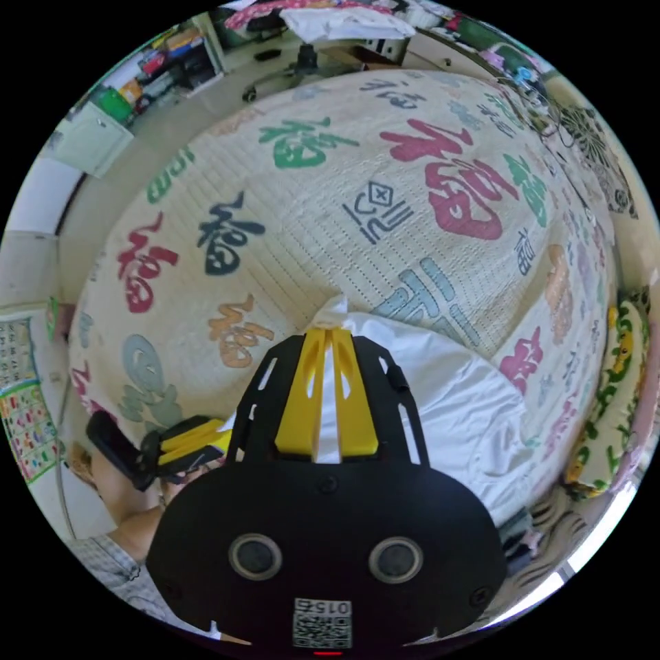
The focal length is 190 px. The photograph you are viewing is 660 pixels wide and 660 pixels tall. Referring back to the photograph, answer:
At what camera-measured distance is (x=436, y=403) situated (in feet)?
0.695

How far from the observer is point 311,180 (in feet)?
0.592

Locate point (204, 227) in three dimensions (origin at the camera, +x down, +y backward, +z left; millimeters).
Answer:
(-130, -184, 154)

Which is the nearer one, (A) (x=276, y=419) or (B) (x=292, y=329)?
(A) (x=276, y=419)

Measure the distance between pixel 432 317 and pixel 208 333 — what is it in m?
0.266

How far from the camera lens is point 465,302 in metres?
0.210

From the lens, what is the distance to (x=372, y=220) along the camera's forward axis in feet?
0.629

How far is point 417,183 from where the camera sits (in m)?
0.187

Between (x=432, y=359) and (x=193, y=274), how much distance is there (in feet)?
0.998

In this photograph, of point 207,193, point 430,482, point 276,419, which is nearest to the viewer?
point 430,482

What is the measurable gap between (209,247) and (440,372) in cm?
31.2

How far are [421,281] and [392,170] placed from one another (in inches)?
5.79

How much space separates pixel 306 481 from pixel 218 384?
0.713ft

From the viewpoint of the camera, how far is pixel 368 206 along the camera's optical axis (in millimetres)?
189

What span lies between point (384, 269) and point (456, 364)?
14.2 centimetres

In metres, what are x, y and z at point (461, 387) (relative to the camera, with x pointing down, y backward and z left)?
(0.067, -0.209, -0.166)

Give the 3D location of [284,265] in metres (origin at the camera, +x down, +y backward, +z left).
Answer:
(-0.074, -0.195, 0.050)

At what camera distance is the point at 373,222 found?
0.630 ft

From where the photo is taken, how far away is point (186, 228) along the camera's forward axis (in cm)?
18.2

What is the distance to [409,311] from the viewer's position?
20.7cm

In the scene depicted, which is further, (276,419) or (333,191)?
(333,191)

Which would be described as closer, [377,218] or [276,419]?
[276,419]

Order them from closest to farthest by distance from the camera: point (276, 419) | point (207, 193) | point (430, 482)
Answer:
point (430, 482)
point (276, 419)
point (207, 193)
